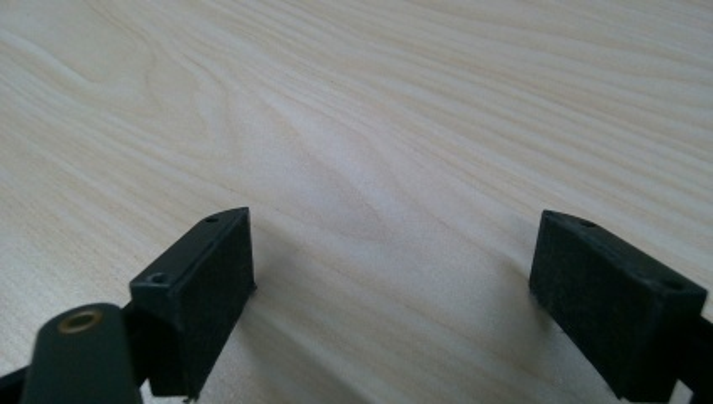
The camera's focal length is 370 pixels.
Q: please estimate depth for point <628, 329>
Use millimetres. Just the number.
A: 62
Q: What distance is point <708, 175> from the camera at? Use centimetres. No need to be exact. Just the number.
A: 12
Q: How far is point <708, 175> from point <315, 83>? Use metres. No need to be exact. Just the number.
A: 0.14
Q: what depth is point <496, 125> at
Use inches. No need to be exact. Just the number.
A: 5
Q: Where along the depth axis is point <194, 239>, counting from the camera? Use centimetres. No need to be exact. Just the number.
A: 7
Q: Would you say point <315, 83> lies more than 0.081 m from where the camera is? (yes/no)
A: yes
